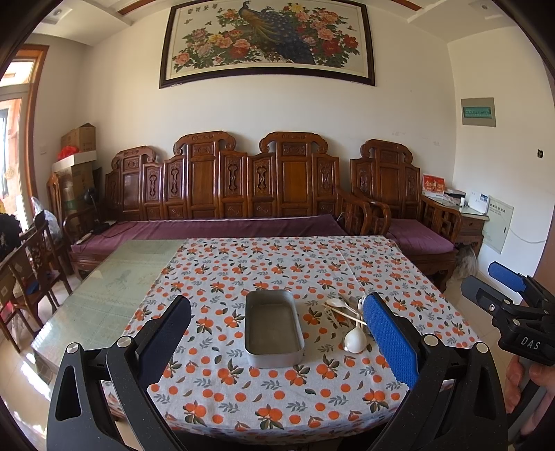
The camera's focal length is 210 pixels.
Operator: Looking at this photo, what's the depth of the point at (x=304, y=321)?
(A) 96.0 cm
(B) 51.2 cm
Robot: B
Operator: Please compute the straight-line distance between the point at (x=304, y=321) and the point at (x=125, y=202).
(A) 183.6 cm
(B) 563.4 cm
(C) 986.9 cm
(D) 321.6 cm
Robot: A
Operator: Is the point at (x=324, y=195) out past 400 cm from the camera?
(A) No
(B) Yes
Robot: A
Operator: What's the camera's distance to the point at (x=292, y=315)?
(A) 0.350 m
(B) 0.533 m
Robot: B
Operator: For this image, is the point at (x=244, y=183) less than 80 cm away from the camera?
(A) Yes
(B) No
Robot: B
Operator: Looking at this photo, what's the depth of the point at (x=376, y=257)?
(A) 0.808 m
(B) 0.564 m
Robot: A
